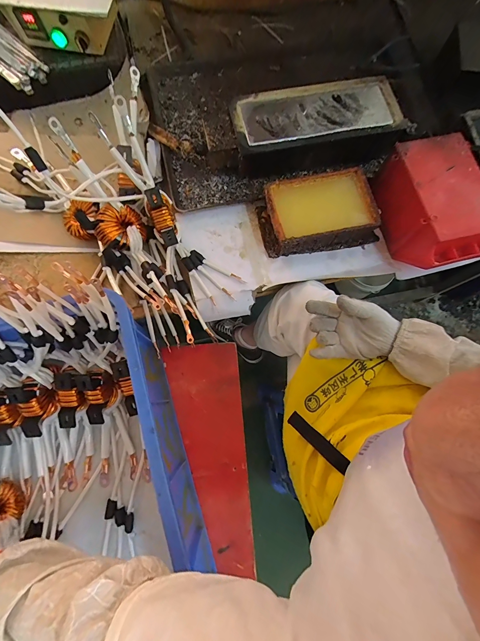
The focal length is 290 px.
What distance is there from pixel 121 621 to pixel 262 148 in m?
0.685

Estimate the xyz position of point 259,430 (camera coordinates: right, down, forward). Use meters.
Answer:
(0.085, 0.487, 1.264)

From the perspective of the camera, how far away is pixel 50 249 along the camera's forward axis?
599 millimetres

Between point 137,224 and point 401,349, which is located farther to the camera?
point 137,224

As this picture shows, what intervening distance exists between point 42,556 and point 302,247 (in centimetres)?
61.1

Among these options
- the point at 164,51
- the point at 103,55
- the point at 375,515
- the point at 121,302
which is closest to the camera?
the point at 375,515

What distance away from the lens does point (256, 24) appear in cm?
72.6

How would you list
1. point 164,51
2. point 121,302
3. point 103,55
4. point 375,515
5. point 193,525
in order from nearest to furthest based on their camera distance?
point 375,515, point 121,302, point 193,525, point 103,55, point 164,51

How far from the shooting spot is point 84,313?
44.0 cm

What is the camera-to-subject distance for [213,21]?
729mm

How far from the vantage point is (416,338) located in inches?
17.14

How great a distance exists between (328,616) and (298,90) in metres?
0.779

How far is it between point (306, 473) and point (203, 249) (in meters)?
0.450

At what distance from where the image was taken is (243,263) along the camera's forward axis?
0.578 m

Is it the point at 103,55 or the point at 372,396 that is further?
the point at 103,55

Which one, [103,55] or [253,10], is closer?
[103,55]

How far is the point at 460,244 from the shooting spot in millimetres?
507

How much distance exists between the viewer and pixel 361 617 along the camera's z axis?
6.46 inches

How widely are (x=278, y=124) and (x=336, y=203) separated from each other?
190mm

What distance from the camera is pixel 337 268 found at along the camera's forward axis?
1.957 feet

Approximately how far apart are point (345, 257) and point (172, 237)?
35.3 centimetres

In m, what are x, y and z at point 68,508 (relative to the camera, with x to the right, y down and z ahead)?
(-0.310, 0.340, 0.517)

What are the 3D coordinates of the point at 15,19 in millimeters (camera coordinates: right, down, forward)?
(-463, -620, 589)
